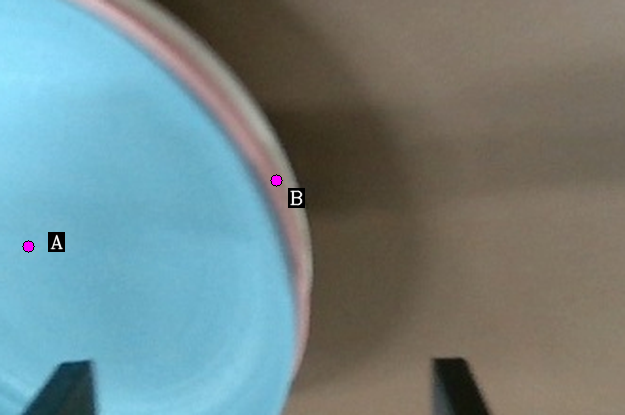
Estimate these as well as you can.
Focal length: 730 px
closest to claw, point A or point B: Point B
